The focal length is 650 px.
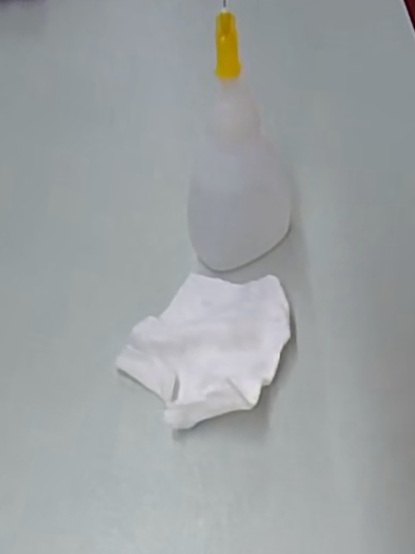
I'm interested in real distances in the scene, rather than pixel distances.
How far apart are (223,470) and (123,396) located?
38mm

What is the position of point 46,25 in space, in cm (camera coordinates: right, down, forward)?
(-7.5, -11.9, 32.0)

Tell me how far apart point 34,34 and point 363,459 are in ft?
0.806

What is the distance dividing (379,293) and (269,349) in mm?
48

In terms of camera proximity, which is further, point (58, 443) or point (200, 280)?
point (200, 280)

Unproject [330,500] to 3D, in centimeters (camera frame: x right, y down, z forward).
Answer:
(3.4, 6.2, 17.8)

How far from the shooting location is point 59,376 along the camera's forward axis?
0.684 ft

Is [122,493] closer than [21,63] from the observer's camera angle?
Yes

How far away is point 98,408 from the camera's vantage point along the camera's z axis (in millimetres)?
200

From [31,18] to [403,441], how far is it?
0.261 m

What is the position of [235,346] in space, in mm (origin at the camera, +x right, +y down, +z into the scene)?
(9, 21, 196)

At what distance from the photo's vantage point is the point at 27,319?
22.2 cm

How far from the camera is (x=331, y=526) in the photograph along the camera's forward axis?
6.82 inches

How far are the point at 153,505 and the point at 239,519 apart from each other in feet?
0.078

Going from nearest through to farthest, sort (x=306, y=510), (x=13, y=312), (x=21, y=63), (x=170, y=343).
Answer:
(x=306, y=510), (x=170, y=343), (x=13, y=312), (x=21, y=63)

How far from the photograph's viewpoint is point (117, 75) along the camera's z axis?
30.6 centimetres

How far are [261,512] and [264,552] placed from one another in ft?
0.034

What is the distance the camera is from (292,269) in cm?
21.9

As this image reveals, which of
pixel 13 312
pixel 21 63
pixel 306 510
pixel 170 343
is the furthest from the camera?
pixel 21 63

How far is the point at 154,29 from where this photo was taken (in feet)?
1.062

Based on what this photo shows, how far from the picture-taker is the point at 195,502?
18.0 cm

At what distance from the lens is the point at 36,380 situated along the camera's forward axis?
209 millimetres

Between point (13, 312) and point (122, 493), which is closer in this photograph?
point (122, 493)
